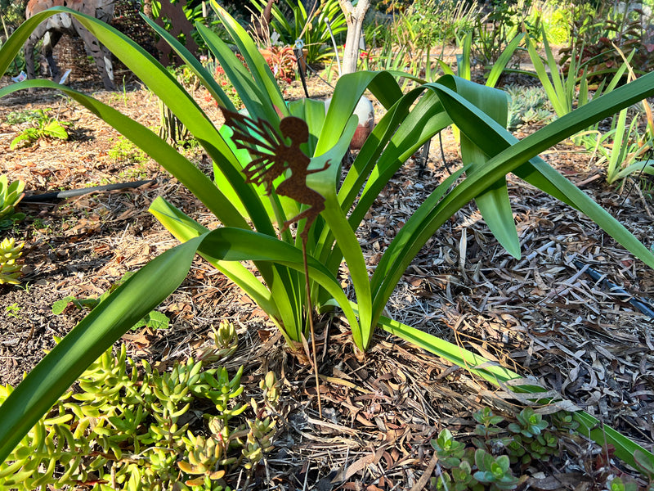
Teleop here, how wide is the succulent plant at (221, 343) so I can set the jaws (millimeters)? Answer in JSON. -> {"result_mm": 42}
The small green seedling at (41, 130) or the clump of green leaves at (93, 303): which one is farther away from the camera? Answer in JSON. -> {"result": "small green seedling"}
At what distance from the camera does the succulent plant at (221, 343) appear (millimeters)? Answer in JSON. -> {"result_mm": 782}
